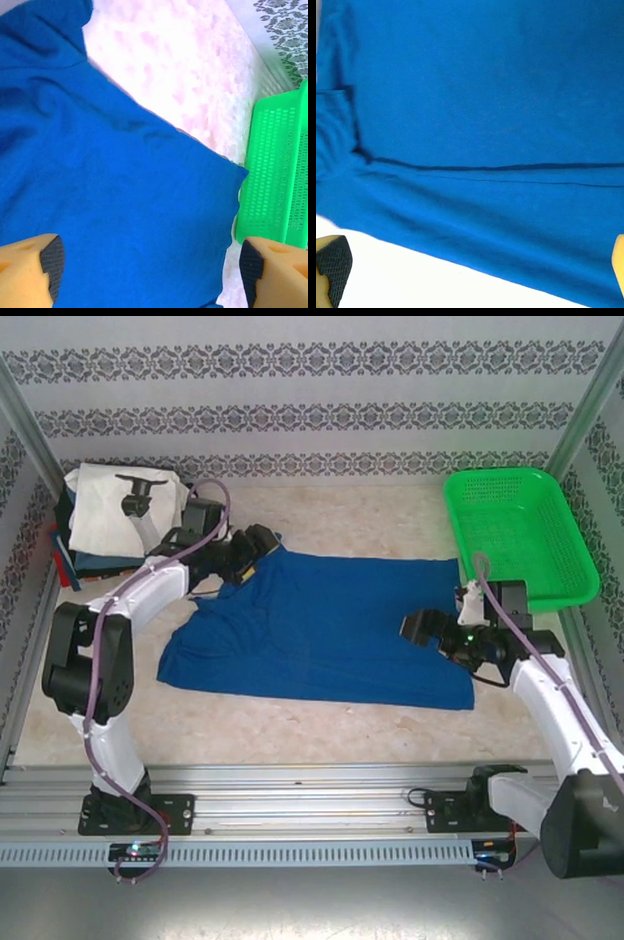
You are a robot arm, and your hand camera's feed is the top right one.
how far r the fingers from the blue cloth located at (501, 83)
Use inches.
From the fingertips, the distance to the blue cloth located at (501, 83) comes to 6.6 in.
